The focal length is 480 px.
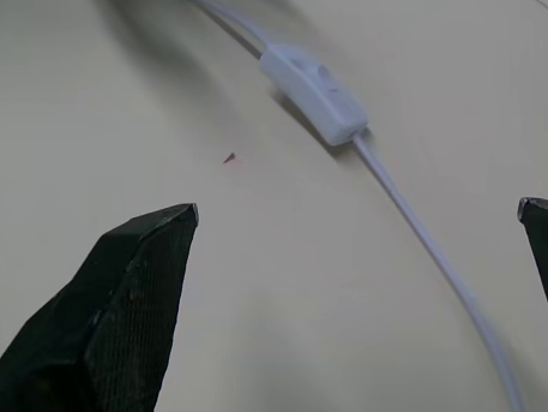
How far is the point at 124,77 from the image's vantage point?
0.246 m

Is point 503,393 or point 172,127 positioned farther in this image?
point 172,127

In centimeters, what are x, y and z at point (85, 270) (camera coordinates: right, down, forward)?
(-2.7, 0.9, 7.2)

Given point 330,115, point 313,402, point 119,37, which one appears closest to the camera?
point 313,402

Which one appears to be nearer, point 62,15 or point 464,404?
point 464,404

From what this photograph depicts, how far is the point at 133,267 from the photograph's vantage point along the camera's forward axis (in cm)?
7.1

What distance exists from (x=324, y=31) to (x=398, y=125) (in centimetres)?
8.0

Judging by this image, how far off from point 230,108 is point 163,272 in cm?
16.2

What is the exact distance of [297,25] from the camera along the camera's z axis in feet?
0.884

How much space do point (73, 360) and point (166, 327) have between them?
28mm

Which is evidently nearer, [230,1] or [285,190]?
[285,190]

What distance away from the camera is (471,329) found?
17.2cm

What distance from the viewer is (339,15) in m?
0.275

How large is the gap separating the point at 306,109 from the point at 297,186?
0.035 m

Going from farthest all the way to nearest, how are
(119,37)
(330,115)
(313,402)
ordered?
(119,37), (330,115), (313,402)

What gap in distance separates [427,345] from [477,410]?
0.083 ft

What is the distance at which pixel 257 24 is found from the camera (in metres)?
0.270

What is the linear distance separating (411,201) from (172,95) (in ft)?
0.422

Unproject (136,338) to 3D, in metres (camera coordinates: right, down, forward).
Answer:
(-0.020, 0.019, 0.073)

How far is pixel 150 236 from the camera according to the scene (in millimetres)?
79

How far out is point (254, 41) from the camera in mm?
260

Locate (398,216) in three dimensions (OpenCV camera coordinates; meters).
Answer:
(0.053, 0.005, 0.200)

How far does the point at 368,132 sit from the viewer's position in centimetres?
22.5
